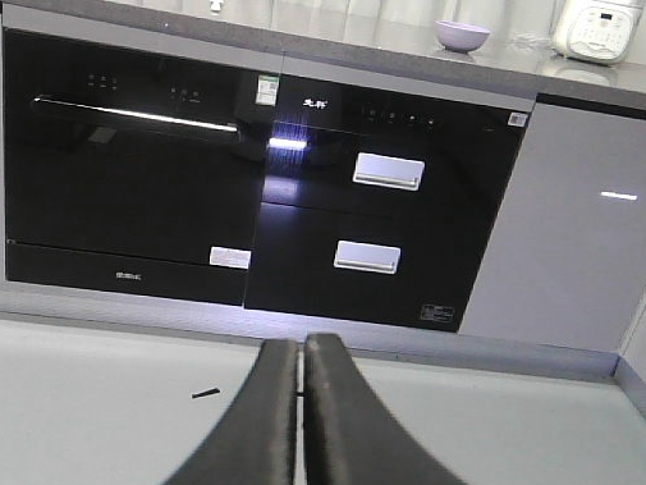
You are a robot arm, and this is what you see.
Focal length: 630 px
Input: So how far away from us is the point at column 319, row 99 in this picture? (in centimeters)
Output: 141.2 cm
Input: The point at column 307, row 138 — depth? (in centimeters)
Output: 145.2 cm
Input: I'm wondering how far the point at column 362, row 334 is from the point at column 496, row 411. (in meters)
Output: 0.383 m
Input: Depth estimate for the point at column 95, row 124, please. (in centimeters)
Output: 137.5 cm
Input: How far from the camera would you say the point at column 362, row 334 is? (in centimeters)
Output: 172.8 cm
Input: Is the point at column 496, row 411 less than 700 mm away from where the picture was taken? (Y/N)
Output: N
